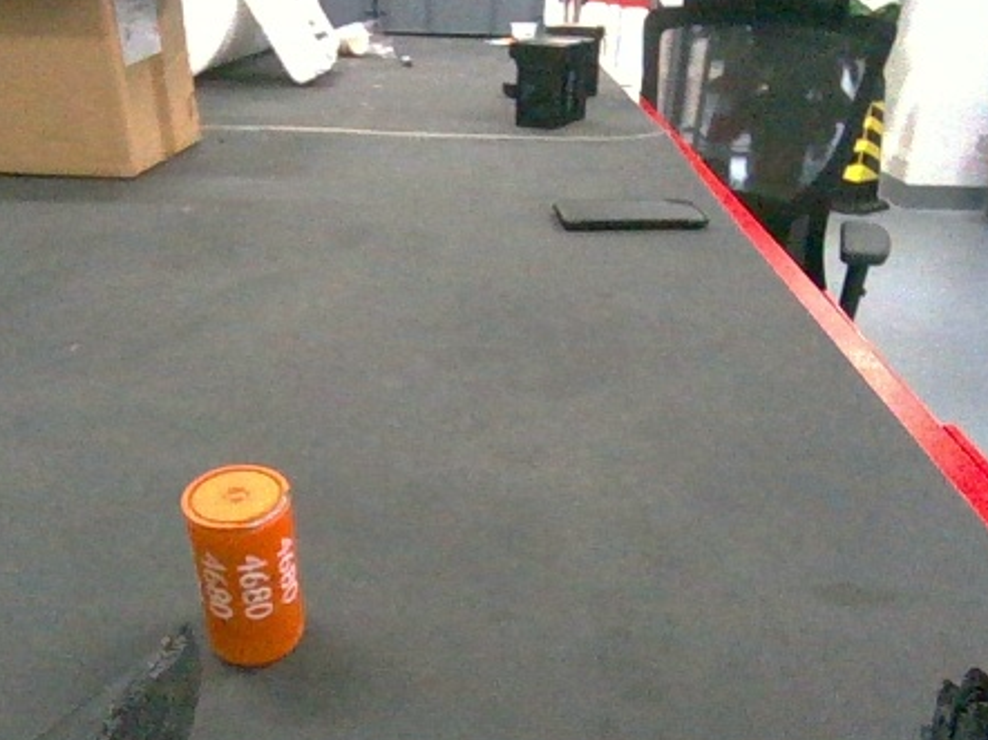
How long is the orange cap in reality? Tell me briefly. Maybe 9.2 centimeters.
